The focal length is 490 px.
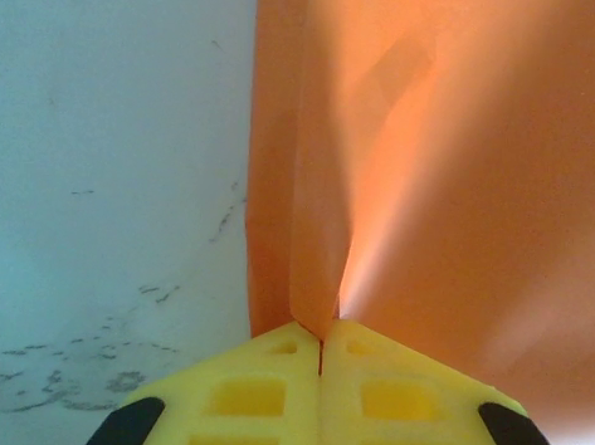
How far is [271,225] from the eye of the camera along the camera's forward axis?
0.08 m

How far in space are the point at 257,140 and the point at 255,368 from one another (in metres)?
0.04

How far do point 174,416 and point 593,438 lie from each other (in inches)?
3.99

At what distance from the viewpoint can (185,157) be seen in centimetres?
7.9

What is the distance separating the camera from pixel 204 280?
0.09 meters

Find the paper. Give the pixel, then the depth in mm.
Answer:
(482, 123), 85 mm

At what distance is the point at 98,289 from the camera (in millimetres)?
81

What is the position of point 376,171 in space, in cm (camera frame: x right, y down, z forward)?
(1.4, -0.9, 8.3)

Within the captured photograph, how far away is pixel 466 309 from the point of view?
0.318 ft

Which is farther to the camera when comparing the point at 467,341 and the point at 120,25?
the point at 467,341

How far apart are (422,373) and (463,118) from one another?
0.04 meters

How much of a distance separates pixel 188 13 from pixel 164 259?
1.54 inches

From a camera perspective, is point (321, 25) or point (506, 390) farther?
point (506, 390)

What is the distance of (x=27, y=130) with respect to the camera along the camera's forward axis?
7.2cm

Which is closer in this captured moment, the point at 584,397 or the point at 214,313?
the point at 214,313

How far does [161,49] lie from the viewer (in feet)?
0.24

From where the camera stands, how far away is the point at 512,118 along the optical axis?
86 millimetres

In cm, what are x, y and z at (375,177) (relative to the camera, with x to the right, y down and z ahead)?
(1.3, -0.8, 8.3)
